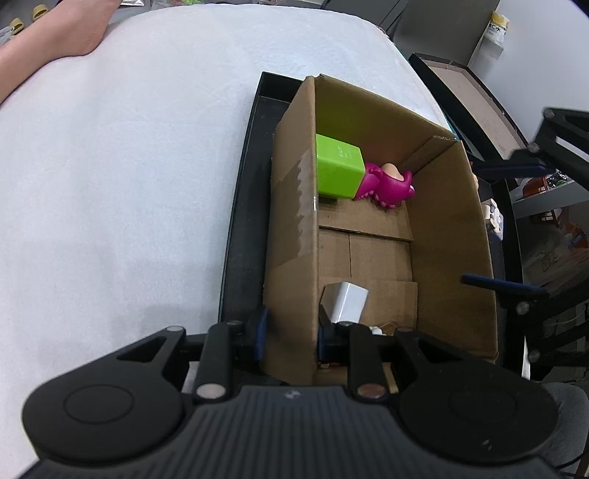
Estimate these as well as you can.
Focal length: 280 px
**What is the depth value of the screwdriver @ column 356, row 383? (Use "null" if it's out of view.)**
null

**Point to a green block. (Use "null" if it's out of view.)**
column 338, row 166

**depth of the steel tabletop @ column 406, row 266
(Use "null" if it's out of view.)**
null

